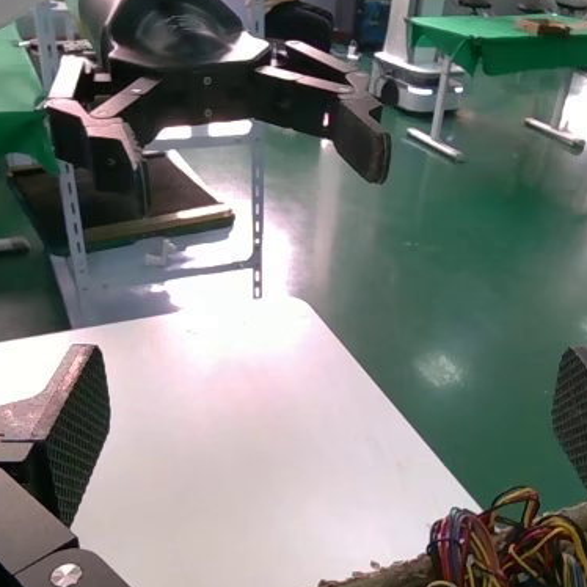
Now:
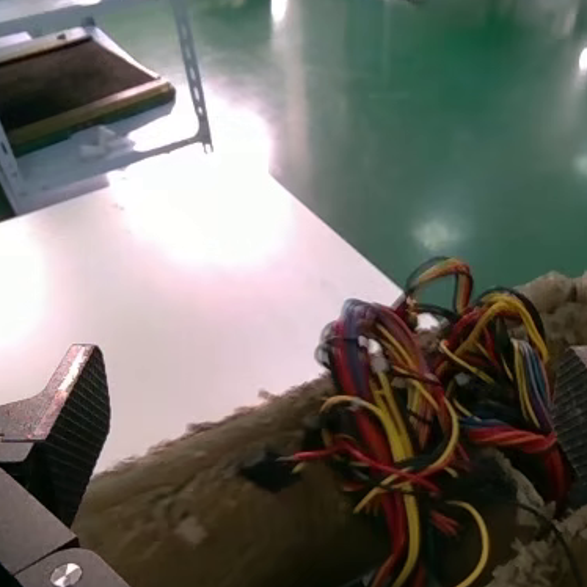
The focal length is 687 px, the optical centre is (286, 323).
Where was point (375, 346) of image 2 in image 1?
[467, 545]
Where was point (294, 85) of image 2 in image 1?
[333, 219]
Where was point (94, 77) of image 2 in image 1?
[163, 192]
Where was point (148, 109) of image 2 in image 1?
[208, 229]
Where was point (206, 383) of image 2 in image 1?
[260, 512]
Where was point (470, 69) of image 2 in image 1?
[497, 230]
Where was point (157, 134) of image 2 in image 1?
[214, 254]
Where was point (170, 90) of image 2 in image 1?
[230, 216]
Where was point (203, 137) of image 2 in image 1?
[254, 264]
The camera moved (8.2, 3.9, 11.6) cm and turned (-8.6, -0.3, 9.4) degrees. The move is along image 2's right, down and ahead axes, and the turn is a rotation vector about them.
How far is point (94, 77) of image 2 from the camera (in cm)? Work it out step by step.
Match in image 1: (163, 192)
Lens distortion: small
Without the rotation = (163, 192) rotated by (8.6, 0.3, -9.4) degrees = (133, 105)
Parallax in x = 133 − 94 = 39 px
Pixels from centre = 133 − 286 = -153 px
Depth = (focal length × move right − pixels from centre × move ahead) / parallax = (687 × 8.2 − (-153) × 11.6) / 39 = (5633.4 − (-1774.8)) / 39 = 7408.2 / 39 = 190.0 cm
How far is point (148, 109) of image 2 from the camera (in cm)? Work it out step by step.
Match in image 1: (208, 229)
Lens distortion: small
Without the rotation = (208, 229) rotated by (8.6, 0.3, -9.4) degrees = (186, 136)
Parallax in x = 186 − 148 = 38 px
Pixels from centre = 186 − 286 = -100 px
Depth = (focal length × move right − pixels from centre × move ahead) / parallax = (687 × 8.2 − (-100) × 11.6) / 38 = (5633.4 − (-1160)) / 38 = 6793.4 / 38 = 178.8 cm
